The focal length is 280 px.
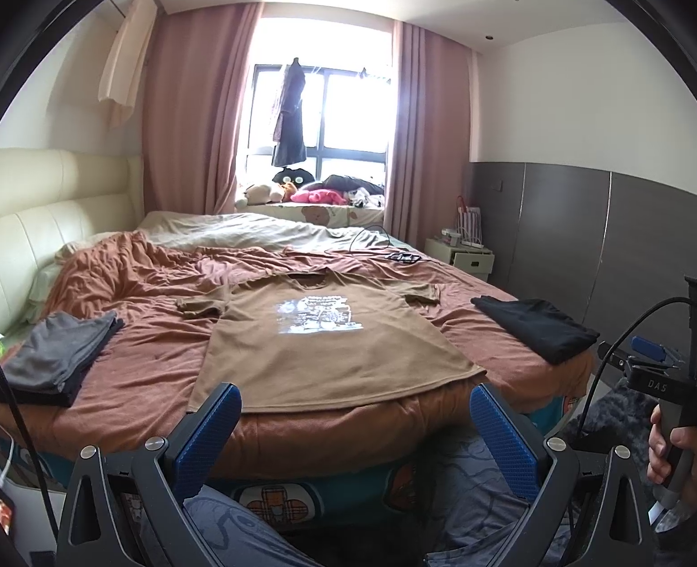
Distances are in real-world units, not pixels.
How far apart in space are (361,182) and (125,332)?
2107 millimetres

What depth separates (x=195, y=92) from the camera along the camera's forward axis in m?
1.382

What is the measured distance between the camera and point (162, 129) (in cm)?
141.3

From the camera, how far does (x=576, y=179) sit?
1.173 meters

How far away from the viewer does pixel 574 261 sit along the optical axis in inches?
49.11

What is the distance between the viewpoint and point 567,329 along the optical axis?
1.958 feet

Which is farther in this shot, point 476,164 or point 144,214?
point 476,164

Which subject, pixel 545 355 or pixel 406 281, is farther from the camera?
pixel 406 281

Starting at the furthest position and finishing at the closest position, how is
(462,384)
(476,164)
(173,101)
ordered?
(476,164)
(173,101)
(462,384)

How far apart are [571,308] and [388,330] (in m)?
1.406

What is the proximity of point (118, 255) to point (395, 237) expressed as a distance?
6.039 ft

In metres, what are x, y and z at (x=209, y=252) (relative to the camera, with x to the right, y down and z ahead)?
(-0.637, -0.152, 1.156)

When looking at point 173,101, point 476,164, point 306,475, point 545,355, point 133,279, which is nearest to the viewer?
point 306,475

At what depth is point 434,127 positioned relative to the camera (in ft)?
6.230

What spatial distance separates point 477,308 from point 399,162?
1505mm

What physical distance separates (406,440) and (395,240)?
1.538 meters

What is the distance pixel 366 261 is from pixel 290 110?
163.1cm

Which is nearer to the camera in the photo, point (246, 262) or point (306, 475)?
point (306, 475)

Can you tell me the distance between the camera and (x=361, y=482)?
16.38 inches

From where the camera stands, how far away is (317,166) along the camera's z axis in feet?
9.036

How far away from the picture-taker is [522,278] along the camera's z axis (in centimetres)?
167.5

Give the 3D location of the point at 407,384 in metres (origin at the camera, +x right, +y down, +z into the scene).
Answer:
(0.102, 0.171, 0.444)

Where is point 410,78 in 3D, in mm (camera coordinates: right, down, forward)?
(471, -1621, 1696)
